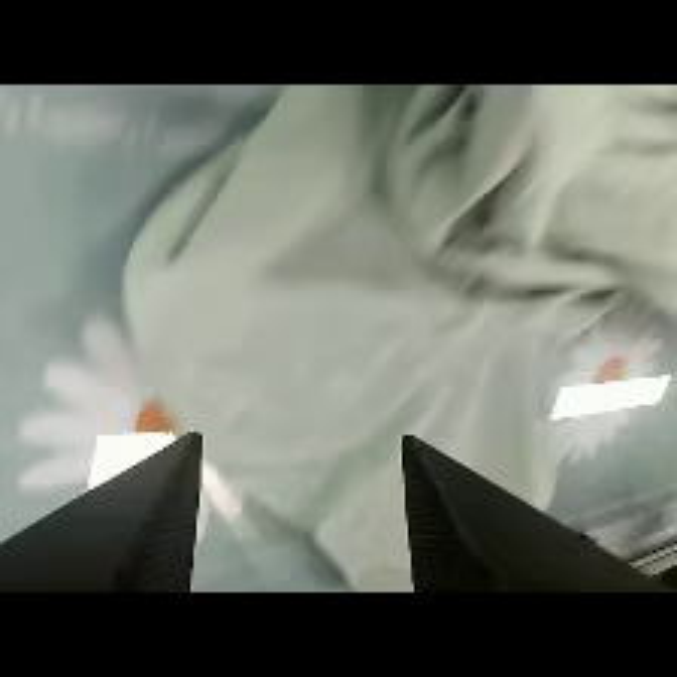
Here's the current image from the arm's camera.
The surface at (207, 194): more than 60cm from the lens or not? Reply YES or NO.
Answer:
NO
i need the depth for the surface at (107, 197)
Use centimeters. Use a full sentence.
Answer:
Seen from the camera, the surface at (107, 197) lies at a depth of 23.2cm.
Report the depth value at the surface at (666, 164). Use centimeters. Tell me briefly.
Answer:
The depth of the surface at (666, 164) is 42.5cm.
Say which is more distant from the camera: the surface at (569, 219) or the surface at (300, 306). Use a full sentence.
Answer:
Looking at the surface at (569, 219) and the surface at (300, 306), the one further back is the surface at (569, 219).
